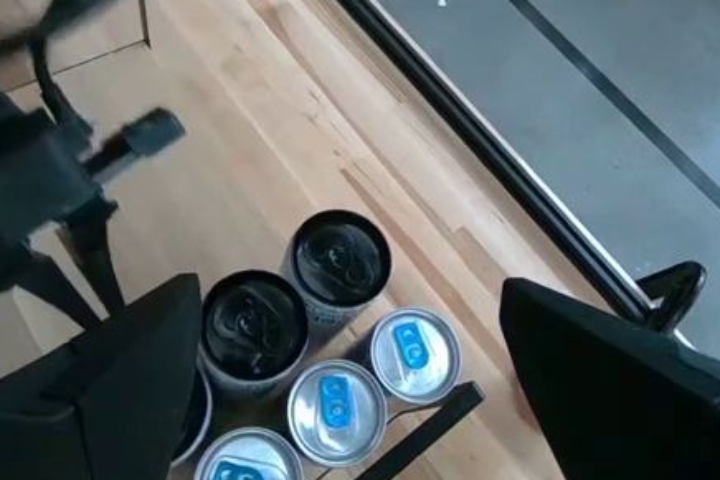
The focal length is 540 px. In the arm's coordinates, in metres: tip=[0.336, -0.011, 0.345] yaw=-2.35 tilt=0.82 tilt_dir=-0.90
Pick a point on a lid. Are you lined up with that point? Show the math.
Lid: at (334, 408)
Where the gripper would land if lowered vertically: (289, 396)
Offset right in the image ≈ 0.023 m
Offset up in the image ≈ -0.006 m
Image right, in the arm's axes = (cos(yaw), sin(yaw)) = (cos(-2.35), sin(-2.35)) = (-0.703, -0.711)
Image up, in the arm's axes = (-sin(yaw), cos(yaw)) = (0.711, -0.703)
Move = offset right * image right + offset up * image up = 0.023 * (-0.703, -0.711) + (-0.006) * (0.711, -0.703) = (-0.020, -0.012) m
Goal = tip + move = (0.336, -0.011) + (-0.020, -0.012) = (0.316, -0.023) m
Length of the move = sqrt((-0.020)^2 + (-0.012)^2) = 0.023 m
Lined up (within 0.02 m)? 0.023 >= 0.02, so no
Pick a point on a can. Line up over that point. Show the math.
Can: at (250, 469)
Where the gripper would land if lowered vertically: (289, 396)
Offset right in the image ≈ -0.018 m
Offset up in the image ≈ -0.033 m
Image right, in the arm's axes = (cos(yaw), sin(yaw)) = (cos(-2.35), sin(-2.35)) = (-0.703, -0.711)
Image up, in the arm's axes = (-sin(yaw), cos(yaw)) = (0.711, -0.703)
Move = offset right * image right + offset up * image up = -0.018 * (-0.703, -0.711) + (-0.033) * (0.711, -0.703) = (-0.011, 0.036) m
Goal = tip + move = (0.336, -0.011) + (-0.011, 0.036) = (0.325, 0.025) m
Length of the move = sqrt((-0.011)^2 + 0.036^2) = 0.038 m
Lined up already (within 0.02 m)? 0.038 >= 0.02, so no
